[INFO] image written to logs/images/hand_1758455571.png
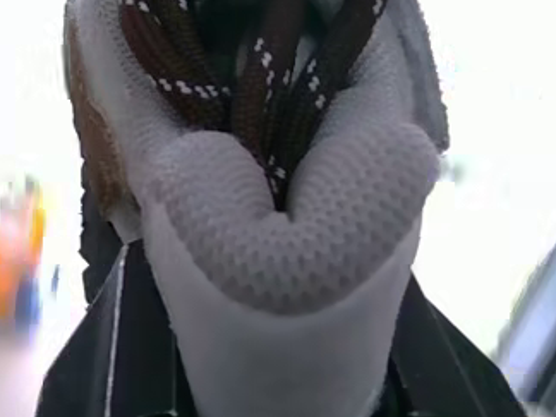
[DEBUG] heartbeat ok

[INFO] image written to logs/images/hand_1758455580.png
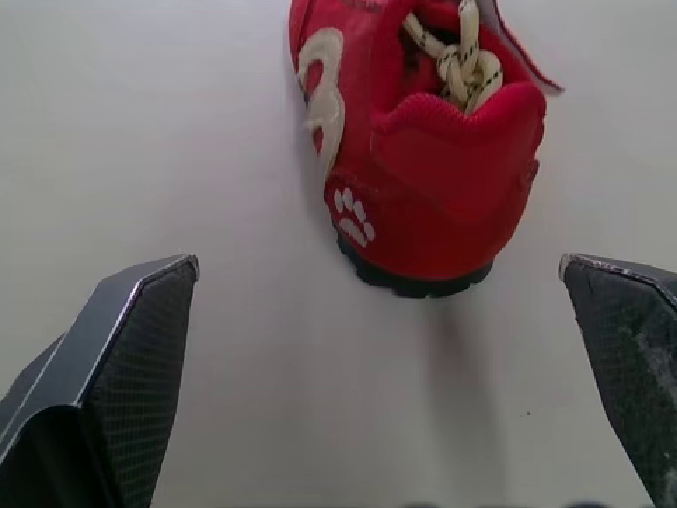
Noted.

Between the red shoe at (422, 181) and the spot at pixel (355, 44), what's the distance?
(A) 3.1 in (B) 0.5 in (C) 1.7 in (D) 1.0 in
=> C
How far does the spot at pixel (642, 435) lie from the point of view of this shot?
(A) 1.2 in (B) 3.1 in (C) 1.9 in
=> B
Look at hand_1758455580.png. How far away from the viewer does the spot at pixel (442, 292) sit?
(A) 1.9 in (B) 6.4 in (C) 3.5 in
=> B
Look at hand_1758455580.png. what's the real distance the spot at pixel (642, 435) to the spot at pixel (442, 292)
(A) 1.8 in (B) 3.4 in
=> B
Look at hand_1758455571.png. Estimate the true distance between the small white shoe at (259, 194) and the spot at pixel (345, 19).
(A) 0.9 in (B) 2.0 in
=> A
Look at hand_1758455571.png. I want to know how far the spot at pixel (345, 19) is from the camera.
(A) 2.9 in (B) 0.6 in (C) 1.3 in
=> A
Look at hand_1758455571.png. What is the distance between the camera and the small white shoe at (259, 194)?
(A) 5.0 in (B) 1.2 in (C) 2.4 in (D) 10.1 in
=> C
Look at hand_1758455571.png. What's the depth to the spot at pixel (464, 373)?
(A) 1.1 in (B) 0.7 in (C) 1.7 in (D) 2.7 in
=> D
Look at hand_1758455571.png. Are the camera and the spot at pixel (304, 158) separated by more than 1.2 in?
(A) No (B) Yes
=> B
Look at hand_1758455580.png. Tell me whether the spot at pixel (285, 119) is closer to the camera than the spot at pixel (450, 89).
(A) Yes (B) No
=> B
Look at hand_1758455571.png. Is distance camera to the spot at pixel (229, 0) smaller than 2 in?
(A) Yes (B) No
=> B
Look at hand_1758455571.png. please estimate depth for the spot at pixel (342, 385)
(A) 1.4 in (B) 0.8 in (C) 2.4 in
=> C
